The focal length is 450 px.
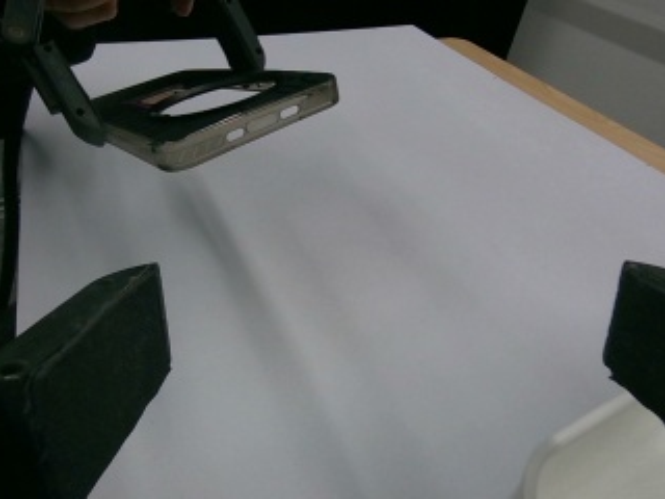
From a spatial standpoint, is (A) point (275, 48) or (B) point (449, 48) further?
(B) point (449, 48)

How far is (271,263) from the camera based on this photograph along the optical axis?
0.28 metres

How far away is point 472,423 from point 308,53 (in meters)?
0.48

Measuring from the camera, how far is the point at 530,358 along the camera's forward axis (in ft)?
0.78

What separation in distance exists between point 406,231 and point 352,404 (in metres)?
0.14

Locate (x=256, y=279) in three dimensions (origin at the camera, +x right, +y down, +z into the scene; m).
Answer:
(-0.045, 0.018, 0.269)

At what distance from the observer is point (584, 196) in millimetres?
360

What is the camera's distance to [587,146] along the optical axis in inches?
16.82

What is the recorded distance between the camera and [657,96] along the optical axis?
1.31 m

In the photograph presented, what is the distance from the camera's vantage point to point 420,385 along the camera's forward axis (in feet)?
0.73

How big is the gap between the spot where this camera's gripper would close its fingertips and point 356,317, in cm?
14.4

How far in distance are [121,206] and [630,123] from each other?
1587mm

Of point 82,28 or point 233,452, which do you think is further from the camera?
point 82,28

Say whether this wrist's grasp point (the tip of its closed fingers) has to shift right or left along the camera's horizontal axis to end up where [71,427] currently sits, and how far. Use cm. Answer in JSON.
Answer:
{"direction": "left", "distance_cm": 4.7}

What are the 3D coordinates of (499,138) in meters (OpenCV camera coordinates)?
(0.160, -0.106, 0.426)

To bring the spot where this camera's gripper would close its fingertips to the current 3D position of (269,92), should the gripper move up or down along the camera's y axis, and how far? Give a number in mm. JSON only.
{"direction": "up", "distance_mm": 71}

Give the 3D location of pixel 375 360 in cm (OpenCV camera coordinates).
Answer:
(2.2, 5.7, 23.2)

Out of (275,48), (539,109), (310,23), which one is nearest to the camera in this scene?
(539,109)

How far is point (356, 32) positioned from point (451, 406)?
1.864 feet

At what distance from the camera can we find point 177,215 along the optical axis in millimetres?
309

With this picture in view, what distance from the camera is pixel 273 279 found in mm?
270

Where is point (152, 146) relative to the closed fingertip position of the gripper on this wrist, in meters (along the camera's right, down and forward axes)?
(-0.072, -0.043, 0.040)

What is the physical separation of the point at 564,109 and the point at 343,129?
0.947ft

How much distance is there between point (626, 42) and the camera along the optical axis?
1.34 meters

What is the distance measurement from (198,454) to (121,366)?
13.7 centimetres

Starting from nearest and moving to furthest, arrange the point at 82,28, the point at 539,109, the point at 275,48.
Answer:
the point at 82,28 → the point at 539,109 → the point at 275,48
